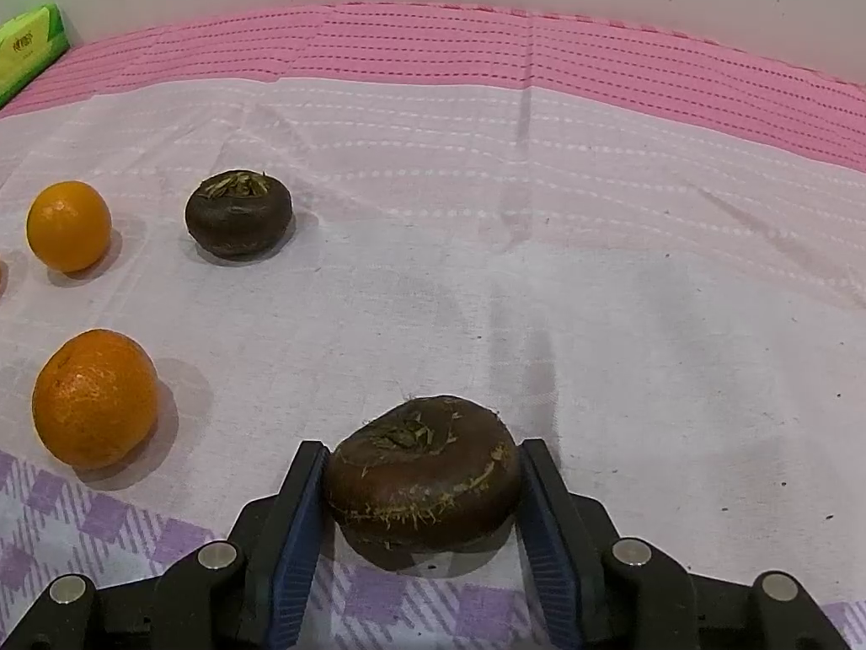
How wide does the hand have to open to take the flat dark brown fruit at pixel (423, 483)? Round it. 0.04 m
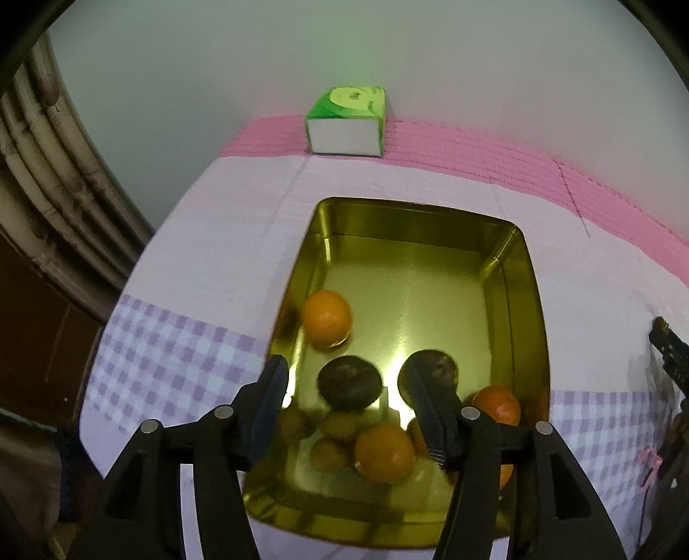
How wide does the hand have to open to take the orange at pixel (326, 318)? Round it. 0.03 m
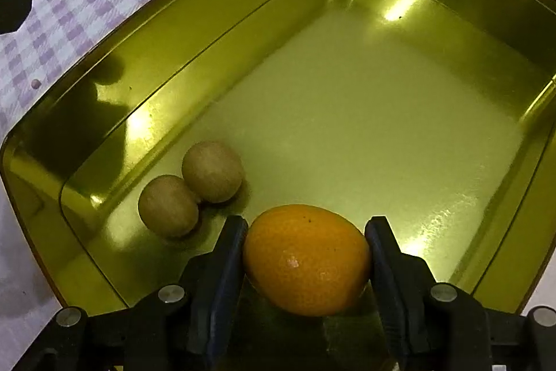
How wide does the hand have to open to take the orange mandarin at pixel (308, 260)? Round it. 0.04 m
